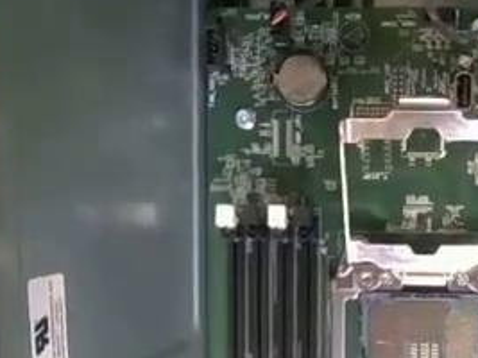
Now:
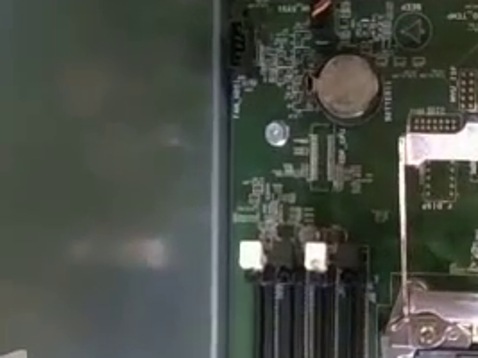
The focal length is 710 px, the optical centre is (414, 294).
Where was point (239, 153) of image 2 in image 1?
[214, 134]
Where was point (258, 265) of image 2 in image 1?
[231, 224]
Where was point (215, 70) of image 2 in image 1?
[194, 67]
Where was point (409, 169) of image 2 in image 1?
[349, 147]
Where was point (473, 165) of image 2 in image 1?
[404, 144]
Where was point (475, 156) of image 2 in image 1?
[404, 136]
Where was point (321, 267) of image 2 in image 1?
[281, 225]
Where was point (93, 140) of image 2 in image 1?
[106, 124]
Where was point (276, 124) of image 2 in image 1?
[244, 111]
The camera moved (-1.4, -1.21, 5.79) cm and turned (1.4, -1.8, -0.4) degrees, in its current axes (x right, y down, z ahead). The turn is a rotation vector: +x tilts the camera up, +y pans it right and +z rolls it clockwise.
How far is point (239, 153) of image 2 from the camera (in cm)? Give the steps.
In image 1: (214, 134)
Lens distortion: small
Corrected for the turn = (214, 134) rotated by (-1.4, 1.8, 0.4) degrees = (240, 152)
Parallax in x = 240 − 239 = 1 px, too small to triangulate
Estimated depth ≈ 23.4 cm
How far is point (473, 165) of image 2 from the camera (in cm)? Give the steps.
In image 1: (404, 144)
Lens distortion: small
Corrected for the turn = (404, 144) rotated by (-1.4, 1.8, 0.4) degrees = (427, 162)
Parallax in x = 427 − 473 = -46 px
Pixels from centre = 427 − 414 = 13 px
Depth = (focal length × move right − pixels from centre × move ahead) / parallax = (710 × (-1.4) − 13 × 5.79) / (-46) = (-994 − 75.27) / (-46) = -1069.27 / (-46) = 23.2 cm
